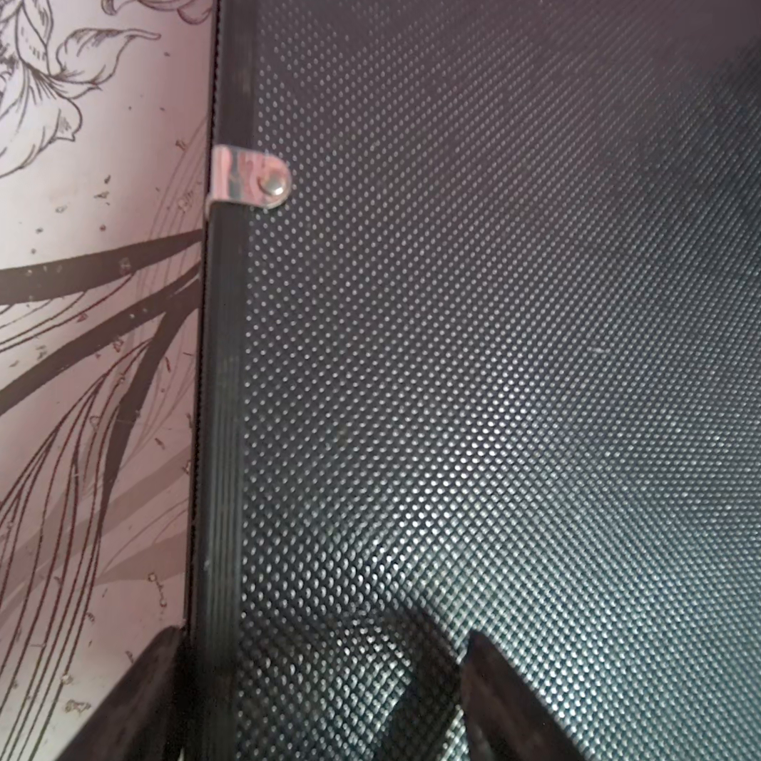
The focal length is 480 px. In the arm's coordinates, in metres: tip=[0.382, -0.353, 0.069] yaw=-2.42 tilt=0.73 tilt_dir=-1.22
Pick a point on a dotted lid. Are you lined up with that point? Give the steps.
Dotted lid: pixel (517, 339)
Where the gripper would land if lowered straight down: (326, 657)
Offset right in the picture ≈ 0.045 m
Offset up in the picture ≈ 0.063 m
Picture right, in the arm's axes = (cos(yaw), sin(yaw)) = (cos(-2.42), sin(-2.42)) = (-0.751, -0.661)
Picture up, in the arm's axes = (-sin(yaw), cos(yaw)) = (0.661, -0.751)
Move = offset right × picture right + offset up × picture up = 0.045 × (-0.751, -0.661) + 0.063 × (0.661, -0.751) = (0.008, -0.077) m
Goal = tip + move = (0.382, -0.353) + (0.008, -0.077) = (0.390, -0.430) m
Length of the move = √(0.008² + (-0.077)²) = 0.077 m
Lined up (within 0.02 m)? 0.077 ≥ 0.02, so no
